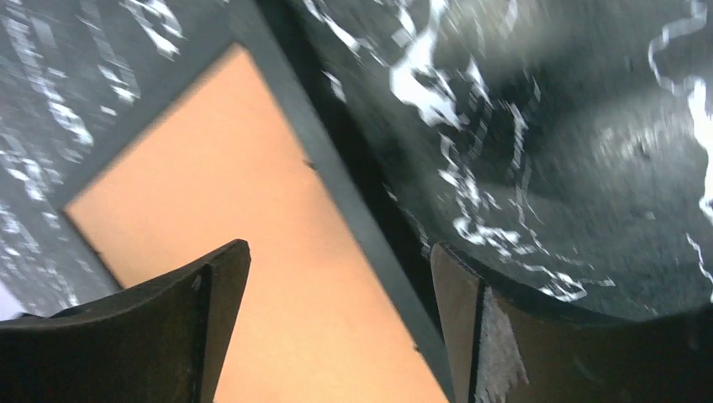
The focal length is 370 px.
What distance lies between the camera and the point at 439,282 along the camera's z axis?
0.452 ft

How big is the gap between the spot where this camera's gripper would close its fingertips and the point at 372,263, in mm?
61

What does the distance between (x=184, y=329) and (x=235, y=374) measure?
30.6cm

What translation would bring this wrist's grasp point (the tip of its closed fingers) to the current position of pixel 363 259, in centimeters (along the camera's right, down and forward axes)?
(1.2, 1.5, 6.6)

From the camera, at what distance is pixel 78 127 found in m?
0.314

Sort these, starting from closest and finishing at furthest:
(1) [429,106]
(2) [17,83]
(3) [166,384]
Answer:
(3) [166,384] → (1) [429,106] → (2) [17,83]

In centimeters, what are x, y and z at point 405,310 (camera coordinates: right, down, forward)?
(2.8, 6.0, 21.0)

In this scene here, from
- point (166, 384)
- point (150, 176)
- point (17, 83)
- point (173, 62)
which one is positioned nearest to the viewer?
point (166, 384)

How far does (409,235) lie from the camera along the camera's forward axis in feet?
0.683

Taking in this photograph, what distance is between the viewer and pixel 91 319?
0.068 m

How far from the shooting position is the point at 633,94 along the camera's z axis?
0.446 feet

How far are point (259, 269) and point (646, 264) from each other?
0.223m

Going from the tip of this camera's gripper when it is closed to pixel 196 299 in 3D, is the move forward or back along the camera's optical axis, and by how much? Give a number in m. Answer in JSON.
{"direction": "back", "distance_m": 0.049}

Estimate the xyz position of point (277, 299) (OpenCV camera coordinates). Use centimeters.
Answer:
(-5.8, 6.9, 26.5)

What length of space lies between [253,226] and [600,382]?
0.218m

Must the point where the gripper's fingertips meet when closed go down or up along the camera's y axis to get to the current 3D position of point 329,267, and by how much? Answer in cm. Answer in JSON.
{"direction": "down", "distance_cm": 2.1}

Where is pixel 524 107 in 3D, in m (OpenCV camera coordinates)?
(0.071, -0.042, 0.155)

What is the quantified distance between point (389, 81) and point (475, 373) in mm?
131

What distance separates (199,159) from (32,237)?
1.382 ft

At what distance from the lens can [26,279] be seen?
0.588m

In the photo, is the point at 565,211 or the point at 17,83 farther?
the point at 17,83

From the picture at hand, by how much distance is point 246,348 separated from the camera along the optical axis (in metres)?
0.321

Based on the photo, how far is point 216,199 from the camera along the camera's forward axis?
9.88 inches

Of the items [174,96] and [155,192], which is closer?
[174,96]

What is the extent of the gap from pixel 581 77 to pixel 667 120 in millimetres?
35

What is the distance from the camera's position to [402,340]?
8.94 inches

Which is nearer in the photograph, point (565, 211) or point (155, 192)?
point (565, 211)
